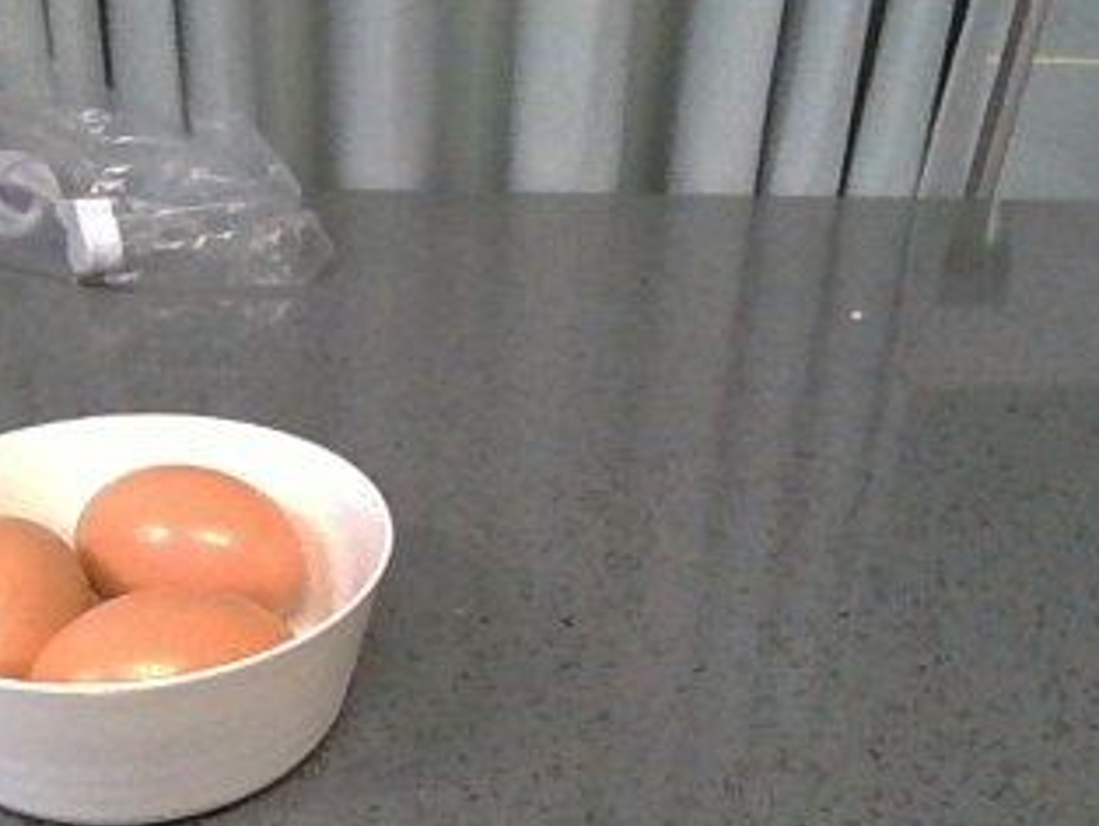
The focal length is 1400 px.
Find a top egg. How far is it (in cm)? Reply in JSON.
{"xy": [166, 526], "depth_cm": 32.7}
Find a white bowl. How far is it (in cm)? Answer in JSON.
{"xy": [134, 754], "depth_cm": 27.0}
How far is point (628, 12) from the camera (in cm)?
68.2
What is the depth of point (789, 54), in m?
0.698
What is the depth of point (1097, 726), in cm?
32.7
